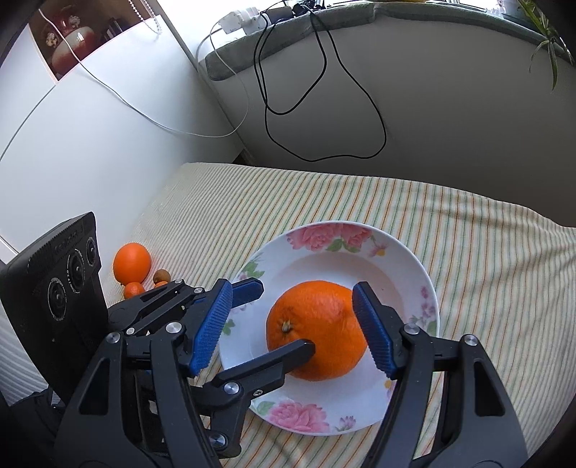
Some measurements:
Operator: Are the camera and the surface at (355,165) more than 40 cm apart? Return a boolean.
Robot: True
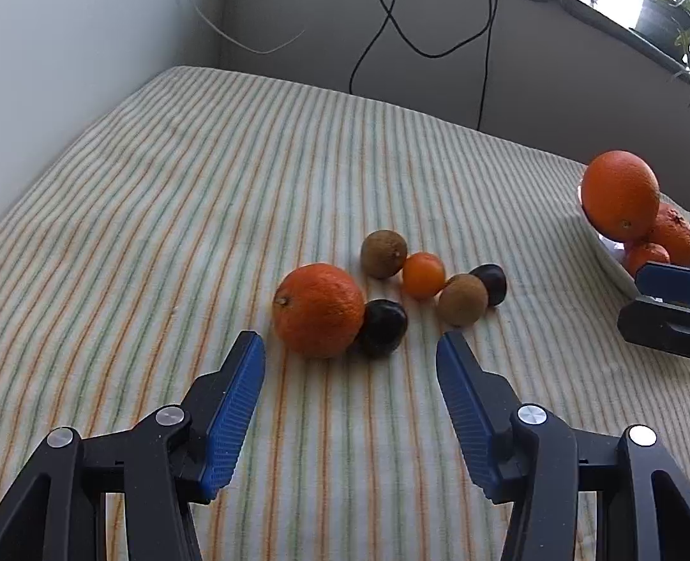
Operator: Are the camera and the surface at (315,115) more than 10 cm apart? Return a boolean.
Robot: True
